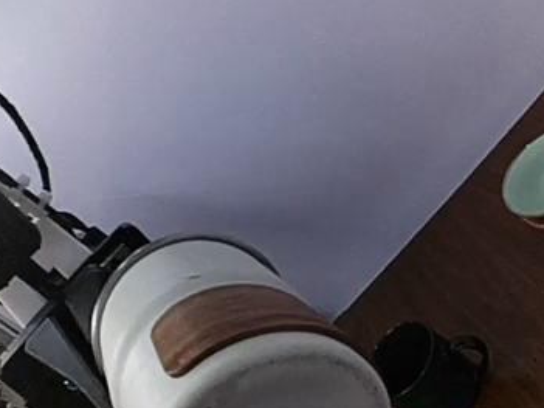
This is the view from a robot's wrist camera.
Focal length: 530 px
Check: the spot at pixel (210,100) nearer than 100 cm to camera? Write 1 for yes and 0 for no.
1

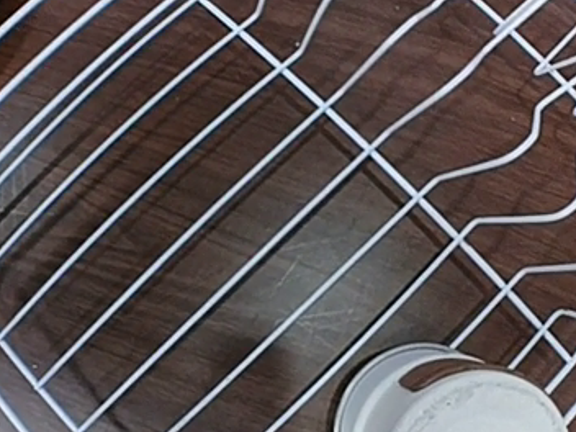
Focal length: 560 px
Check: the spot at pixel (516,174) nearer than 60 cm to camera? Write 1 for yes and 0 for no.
1

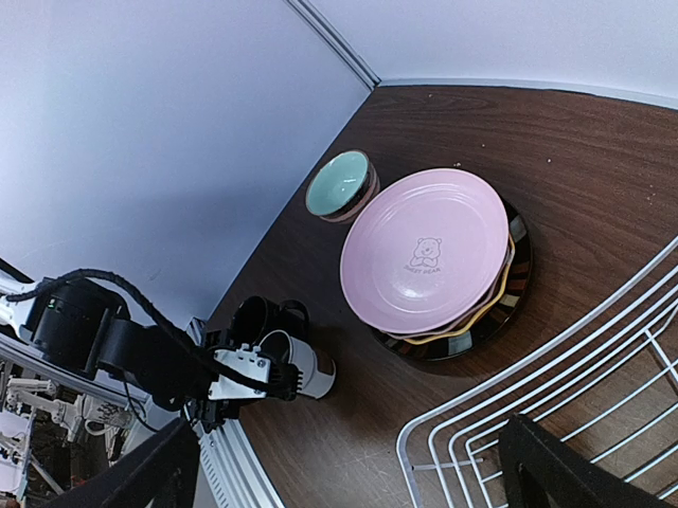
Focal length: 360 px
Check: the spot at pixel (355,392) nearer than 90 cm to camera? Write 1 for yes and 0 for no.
1

